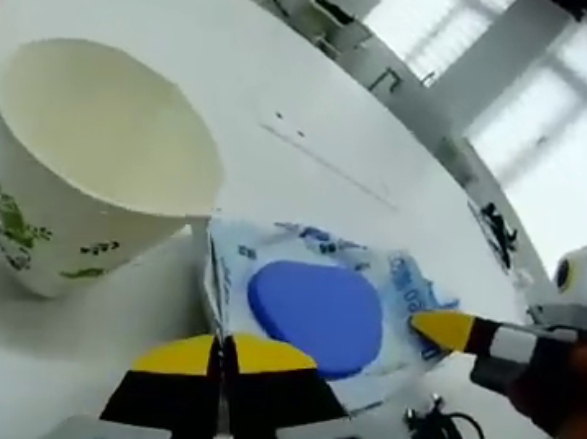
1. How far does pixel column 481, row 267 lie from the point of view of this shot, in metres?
It's about 0.823 metres away.
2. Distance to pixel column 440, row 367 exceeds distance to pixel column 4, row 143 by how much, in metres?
Estimated 0.278 metres.
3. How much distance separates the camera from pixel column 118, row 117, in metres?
Somewhere near 0.106 metres.
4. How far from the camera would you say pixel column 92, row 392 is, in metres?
That's 0.107 metres.
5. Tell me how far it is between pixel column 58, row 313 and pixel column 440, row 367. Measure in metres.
approx 0.365 metres
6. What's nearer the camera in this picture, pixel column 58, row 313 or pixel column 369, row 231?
Pixel column 58, row 313 sits closer.
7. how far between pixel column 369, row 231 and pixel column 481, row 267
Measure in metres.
roughly 0.620 metres
